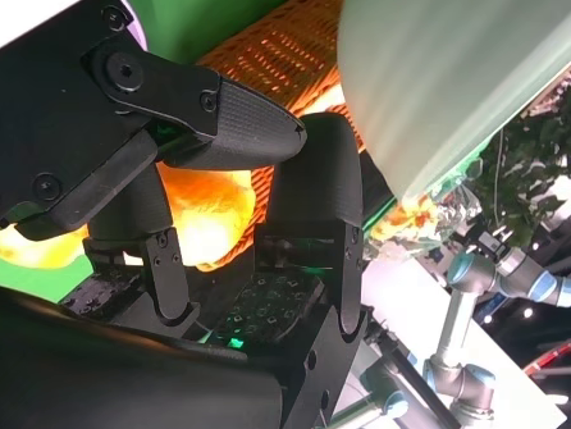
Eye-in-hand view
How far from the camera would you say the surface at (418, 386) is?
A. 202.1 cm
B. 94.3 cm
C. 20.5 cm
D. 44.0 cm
B. 94.3 cm
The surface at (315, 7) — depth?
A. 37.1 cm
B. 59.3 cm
A. 37.1 cm
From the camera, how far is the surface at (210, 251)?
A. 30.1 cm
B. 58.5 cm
A. 30.1 cm
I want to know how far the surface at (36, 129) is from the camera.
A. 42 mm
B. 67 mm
B. 67 mm
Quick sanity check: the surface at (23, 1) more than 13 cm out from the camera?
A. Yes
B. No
A. Yes
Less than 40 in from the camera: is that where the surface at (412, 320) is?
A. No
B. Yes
A. No
